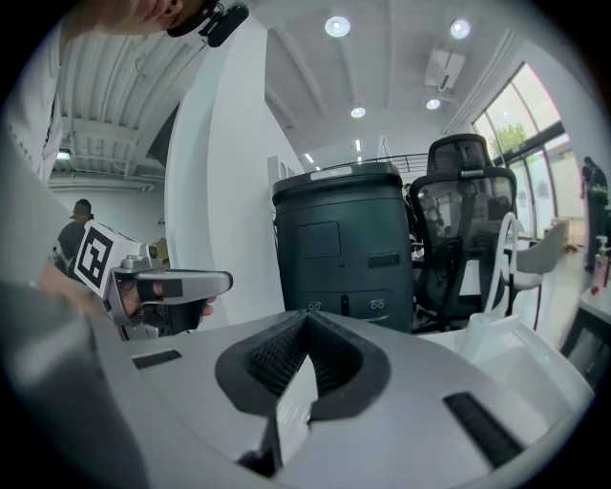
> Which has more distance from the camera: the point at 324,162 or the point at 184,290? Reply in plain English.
Farther: the point at 324,162
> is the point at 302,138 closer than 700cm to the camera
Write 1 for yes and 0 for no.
1
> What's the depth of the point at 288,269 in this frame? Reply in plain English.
I'd say 55.0cm.
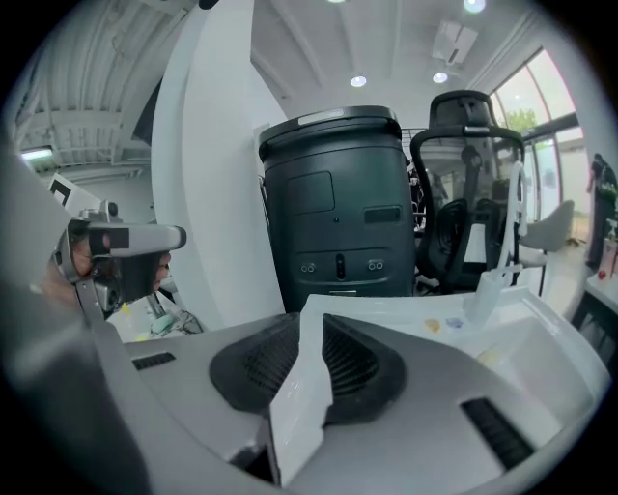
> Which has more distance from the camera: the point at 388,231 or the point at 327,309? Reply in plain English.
Farther: the point at 388,231
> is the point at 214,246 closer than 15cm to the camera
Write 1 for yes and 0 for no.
0
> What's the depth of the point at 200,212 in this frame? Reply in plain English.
I'd say 24.4cm.
